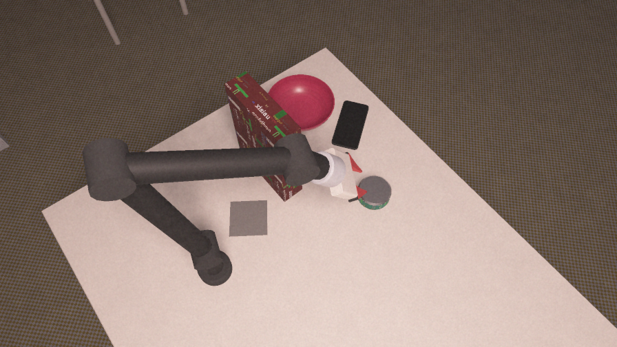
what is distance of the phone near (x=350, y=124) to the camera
130.1cm
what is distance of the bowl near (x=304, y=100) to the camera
134.6cm
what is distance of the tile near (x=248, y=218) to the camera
117.2cm
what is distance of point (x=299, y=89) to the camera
135.0cm
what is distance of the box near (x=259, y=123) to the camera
97.5cm
